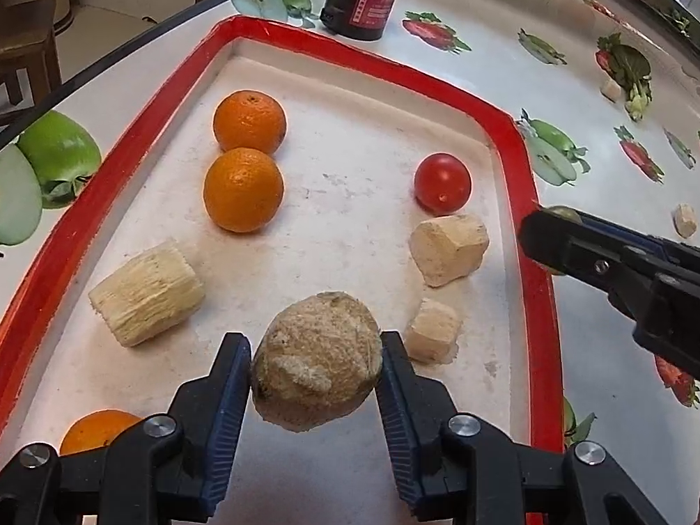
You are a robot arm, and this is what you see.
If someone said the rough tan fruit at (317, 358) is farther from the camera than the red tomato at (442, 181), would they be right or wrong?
wrong
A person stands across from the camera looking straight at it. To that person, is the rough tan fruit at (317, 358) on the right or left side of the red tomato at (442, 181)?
right
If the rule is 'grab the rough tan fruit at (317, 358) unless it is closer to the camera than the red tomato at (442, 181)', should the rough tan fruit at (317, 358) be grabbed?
no
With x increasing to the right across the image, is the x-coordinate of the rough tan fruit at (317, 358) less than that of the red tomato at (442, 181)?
yes
